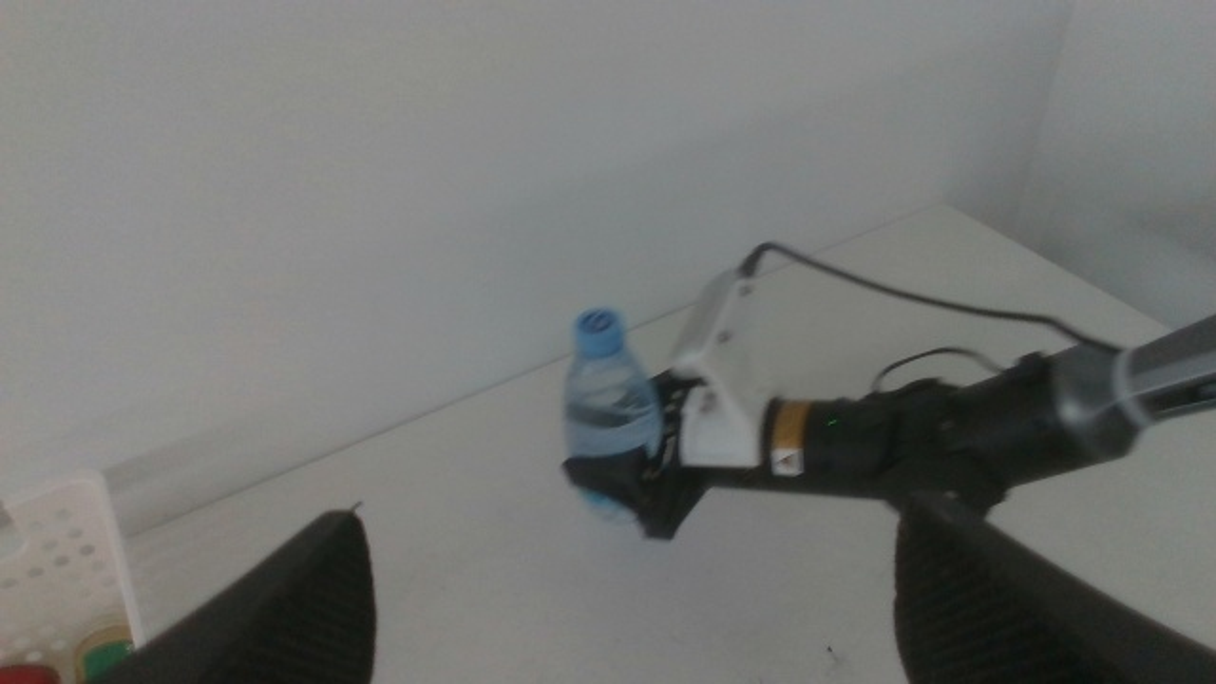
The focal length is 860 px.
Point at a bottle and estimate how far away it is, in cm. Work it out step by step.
Position in the image: (614, 411)
Endpoints: (613, 310), (613, 455)
Size in the image = 455 - 310 = 145 px
Real size ≈ 8.8 cm
Distance from the camera = focal length · real size / size in the image = 860 · 8.8 / 145 = 52.2 cm
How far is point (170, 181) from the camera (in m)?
0.550
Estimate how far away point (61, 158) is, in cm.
51.0
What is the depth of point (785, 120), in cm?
78.5
